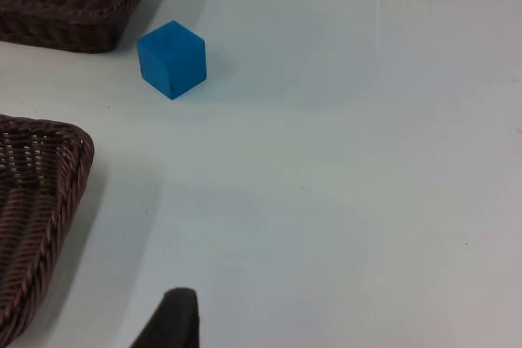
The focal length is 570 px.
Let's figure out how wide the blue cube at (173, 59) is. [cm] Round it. I'd say 8 centimeters.
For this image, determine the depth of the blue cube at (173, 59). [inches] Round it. I'd say 21 inches.
